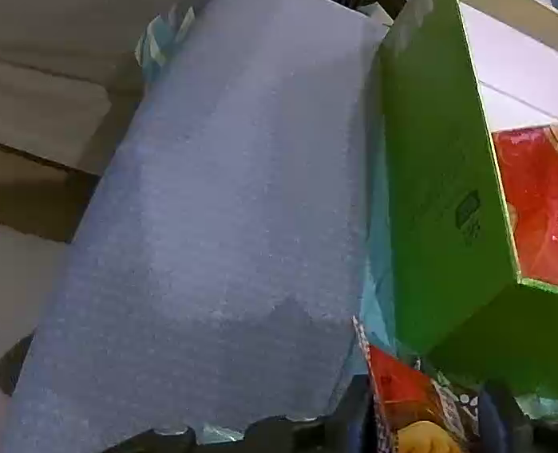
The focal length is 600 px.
The distance from point x=453, y=62 to the green box @ x=447, y=167 is 4.5 cm.
Seen from the camera, the green box @ x=447, y=167 lies at a depth of 19.1 cm.
Point x=541, y=201 is at a depth of 18.6 cm.
Comparing point x=85, y=163 with point x=214, y=99, the nearer to the camera is point x=214, y=99.
The distance between the lens and point x=532, y=107 is 31.1 cm.
The scene depth at point x=308, y=132 is 24.2 cm.
